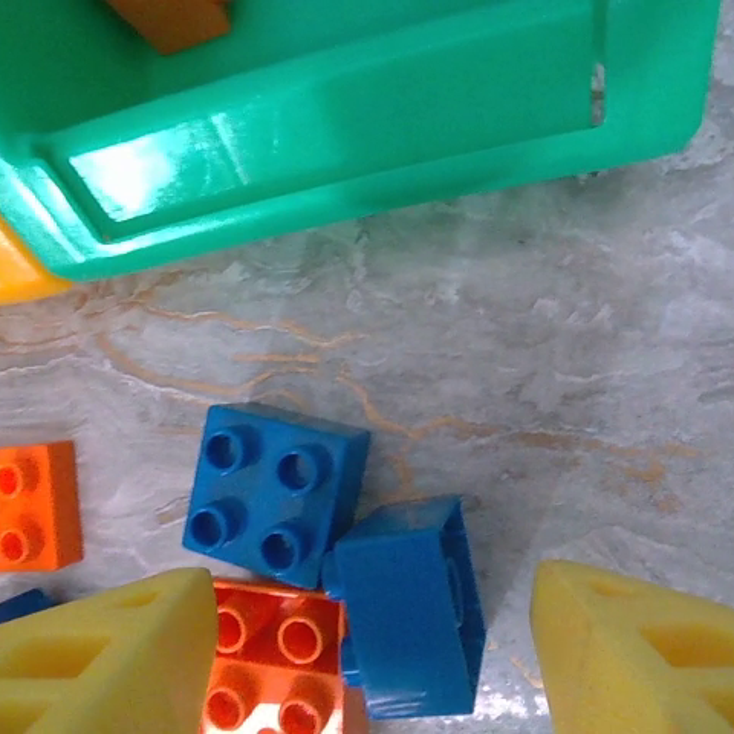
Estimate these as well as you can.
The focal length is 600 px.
Query: Would the blue brick located at (279, 473) be close enough for the gripper if its fingertips can move just 5.5 centimetres?
Result: Yes
Query: To place the green container located at (129, 159) at the blue brick located at (279, 473), would a person move it down or up in the picture?
Result: Down
Query: The blue brick located at (279, 473) is the target. Which way does the green container located at (129, 159) have to move in the image to reach it, right or left?
Result: Right
